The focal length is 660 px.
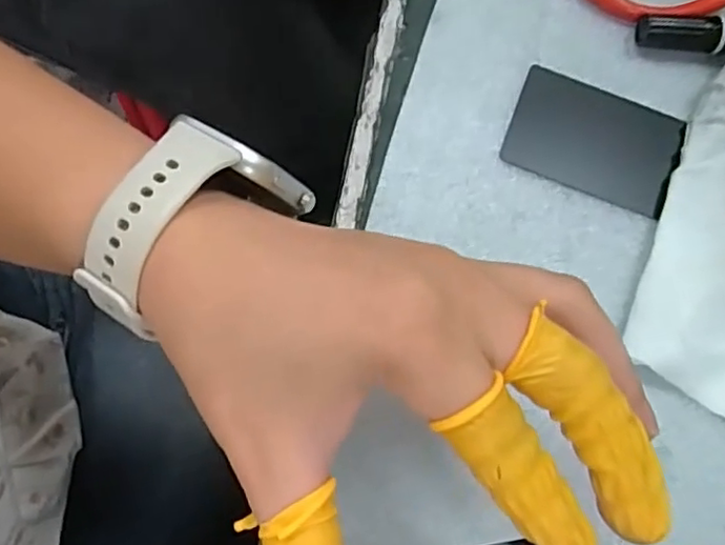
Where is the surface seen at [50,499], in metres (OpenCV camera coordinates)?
(-0.154, 0.112, 0.328)

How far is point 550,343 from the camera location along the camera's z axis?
15.9 centimetres

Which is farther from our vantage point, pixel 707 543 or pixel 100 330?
pixel 100 330

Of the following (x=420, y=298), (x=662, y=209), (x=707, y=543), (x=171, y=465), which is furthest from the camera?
(x=171, y=465)

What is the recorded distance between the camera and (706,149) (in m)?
0.294

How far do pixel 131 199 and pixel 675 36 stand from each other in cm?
26.5

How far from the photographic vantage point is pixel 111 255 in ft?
0.575

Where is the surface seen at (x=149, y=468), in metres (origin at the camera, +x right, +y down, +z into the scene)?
(-0.124, 0.114, 0.386)

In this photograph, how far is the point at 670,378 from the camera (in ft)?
0.882

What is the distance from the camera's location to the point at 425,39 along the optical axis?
0.307 meters

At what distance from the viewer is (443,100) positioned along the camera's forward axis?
0.301 meters

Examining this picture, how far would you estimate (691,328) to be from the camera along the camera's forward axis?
272 millimetres

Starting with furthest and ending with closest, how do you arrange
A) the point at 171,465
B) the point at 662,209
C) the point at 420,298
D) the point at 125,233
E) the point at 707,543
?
the point at 171,465, the point at 662,209, the point at 707,543, the point at 125,233, the point at 420,298

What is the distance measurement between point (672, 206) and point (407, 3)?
0.153 meters

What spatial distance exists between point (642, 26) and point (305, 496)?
270 millimetres

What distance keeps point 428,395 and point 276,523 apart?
4.5 cm

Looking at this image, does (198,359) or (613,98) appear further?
(613,98)

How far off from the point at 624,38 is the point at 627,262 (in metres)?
0.113

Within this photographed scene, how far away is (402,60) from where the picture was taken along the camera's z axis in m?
0.308

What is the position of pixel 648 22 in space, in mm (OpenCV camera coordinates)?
(133, -116, 308)

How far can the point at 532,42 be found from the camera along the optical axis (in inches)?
12.31

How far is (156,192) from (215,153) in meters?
0.019

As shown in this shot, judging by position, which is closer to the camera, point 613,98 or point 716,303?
point 716,303
